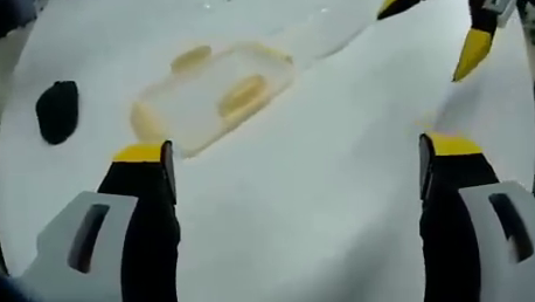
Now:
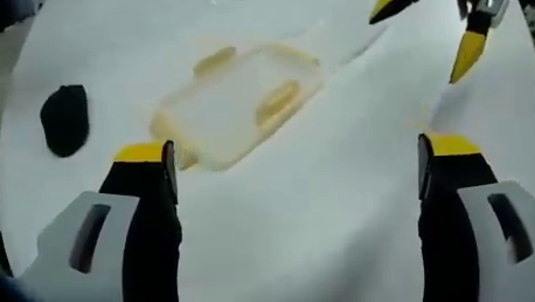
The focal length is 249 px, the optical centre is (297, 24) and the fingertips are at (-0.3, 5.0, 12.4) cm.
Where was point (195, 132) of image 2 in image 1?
[171, 123]
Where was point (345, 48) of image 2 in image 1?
[324, 46]
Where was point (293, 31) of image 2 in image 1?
[272, 30]
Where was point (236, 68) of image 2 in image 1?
[212, 65]
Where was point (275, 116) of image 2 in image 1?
[239, 109]
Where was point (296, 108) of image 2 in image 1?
[263, 102]
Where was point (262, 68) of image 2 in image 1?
[238, 65]
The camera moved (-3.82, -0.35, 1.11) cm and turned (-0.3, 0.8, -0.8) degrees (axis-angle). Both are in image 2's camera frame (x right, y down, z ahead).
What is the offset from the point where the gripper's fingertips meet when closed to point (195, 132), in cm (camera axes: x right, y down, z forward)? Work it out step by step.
Match in image 1: (171, 123)
Lens distortion: too large to triangulate
Estimated depth ≈ 20.1 cm
Right of the camera ≈ -9.5 cm
Down from the camera ≈ 10.0 cm
From the fingertips = (right, down, depth) - fingertips = (-9.5, 10.0, 20.1) - (-0.3, 5.0, 12.4) = (-9.2, 5.0, 7.7) cm
Would the fingertips close on that exact spot? no
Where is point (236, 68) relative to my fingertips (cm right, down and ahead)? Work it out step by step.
Match in image 1: (212, 65)
Lens distortion: too large to triangulate
Estimated depth ≈ 29.5 cm
Right of the camera ≈ -7.5 cm
Down from the camera ≈ 5.3 cm
From the fingertips = (right, down, depth) - fingertips = (-7.5, 5.3, 29.5) - (-0.3, 5.0, 12.4) = (-7.2, 0.3, 17.1) cm
Would the fingertips close on that exact spot? no
